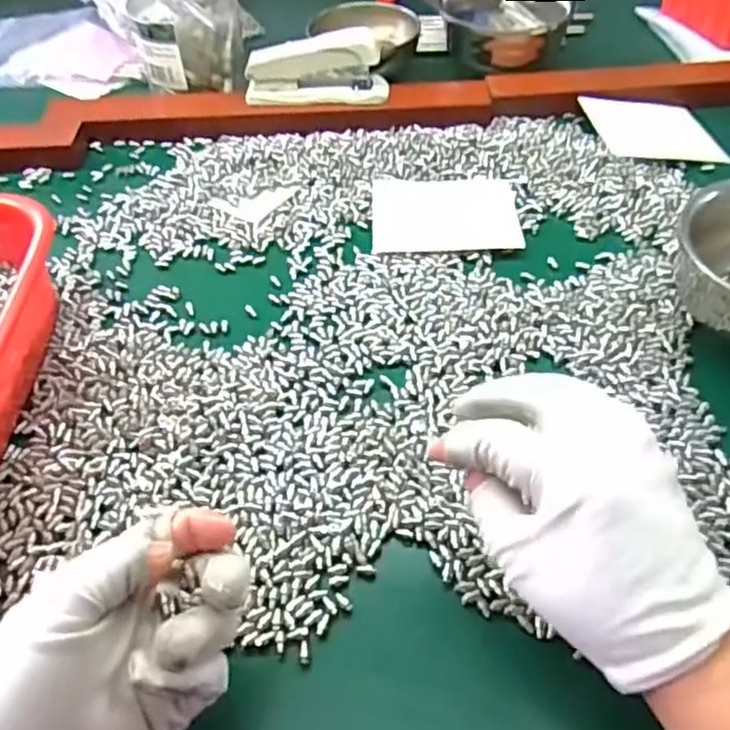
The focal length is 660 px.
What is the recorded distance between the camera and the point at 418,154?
0.56 metres

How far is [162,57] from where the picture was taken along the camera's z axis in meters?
0.60

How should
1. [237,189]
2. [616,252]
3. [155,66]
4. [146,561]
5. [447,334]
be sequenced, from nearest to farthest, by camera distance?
[146,561]
[447,334]
[616,252]
[237,189]
[155,66]

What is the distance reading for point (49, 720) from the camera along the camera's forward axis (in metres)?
0.21

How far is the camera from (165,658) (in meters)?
0.24

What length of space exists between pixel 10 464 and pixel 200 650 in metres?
0.20

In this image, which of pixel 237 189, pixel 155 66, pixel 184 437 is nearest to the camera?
pixel 184 437

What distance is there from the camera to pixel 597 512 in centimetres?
24.7

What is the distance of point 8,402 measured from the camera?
37.7 centimetres

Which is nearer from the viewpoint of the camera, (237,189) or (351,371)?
(351,371)

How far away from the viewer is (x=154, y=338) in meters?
0.44

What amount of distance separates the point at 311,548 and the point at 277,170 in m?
0.34

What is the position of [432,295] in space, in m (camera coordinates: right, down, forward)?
(0.047, -0.048, 0.457)

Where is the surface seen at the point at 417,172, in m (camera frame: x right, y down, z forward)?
(0.044, -0.159, 0.548)

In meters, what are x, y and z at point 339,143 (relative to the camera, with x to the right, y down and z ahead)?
(-0.022, -0.192, 0.574)

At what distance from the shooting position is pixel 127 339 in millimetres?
438

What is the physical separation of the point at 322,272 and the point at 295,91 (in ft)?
0.70

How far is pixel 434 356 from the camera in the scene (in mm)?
421

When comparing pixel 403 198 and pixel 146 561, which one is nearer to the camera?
pixel 146 561

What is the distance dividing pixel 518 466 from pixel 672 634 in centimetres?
8.0

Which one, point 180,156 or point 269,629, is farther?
point 180,156

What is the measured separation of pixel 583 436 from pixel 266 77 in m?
0.46

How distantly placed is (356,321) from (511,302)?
0.345 ft
